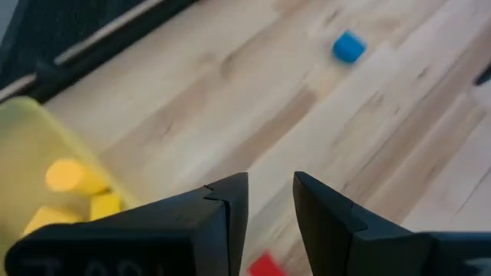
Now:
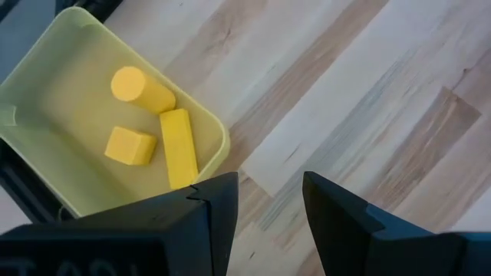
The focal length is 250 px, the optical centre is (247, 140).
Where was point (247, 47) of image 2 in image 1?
[182, 143]
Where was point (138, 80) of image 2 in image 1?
[75, 173]
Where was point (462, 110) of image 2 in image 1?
hidden
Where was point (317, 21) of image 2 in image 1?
[242, 129]
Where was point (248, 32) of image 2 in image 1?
[185, 130]
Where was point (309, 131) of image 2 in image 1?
hidden
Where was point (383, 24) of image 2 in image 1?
[291, 140]
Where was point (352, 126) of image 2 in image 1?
[261, 220]
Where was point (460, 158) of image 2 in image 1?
hidden
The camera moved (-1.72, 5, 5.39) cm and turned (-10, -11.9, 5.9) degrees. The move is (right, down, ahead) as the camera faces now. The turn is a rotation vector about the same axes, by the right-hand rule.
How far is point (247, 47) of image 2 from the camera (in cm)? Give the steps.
In image 1: (182, 143)
Lens distortion: small
Without the rotation = (182, 143) rotated by (10, 11.9, -5.9) degrees = (233, 103)
Disparity in y = 103 − 47 = 56 px
Pixels from centre = 103 − 140 = -37 px
Depth = (focal length × move down − pixels from centre × move ahead) ÷ disparity = (250 × 5 − (-37) × 5.39) ÷ 56 = (1250 − (-199.43)) ÷ 56 = 1449.43 ÷ 56 = 25.9 cm
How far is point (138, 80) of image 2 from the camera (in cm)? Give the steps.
In image 1: (75, 173)
Lens distortion: small
Without the rotation = (75, 173) rotated by (10, 11.9, -5.9) degrees = (146, 141)
Disparity in y = 141 − 80 = 61 px
Pixels from centre = 141 − 140 = 1 px
Depth = (focal length × move down − pixels from centre × move ahead) ÷ disparity = (250 × 5 − 1 × 5.39) ÷ 61 = (1250 − 5.39) ÷ 61 = 1244.61 ÷ 61 = 20.4 cm
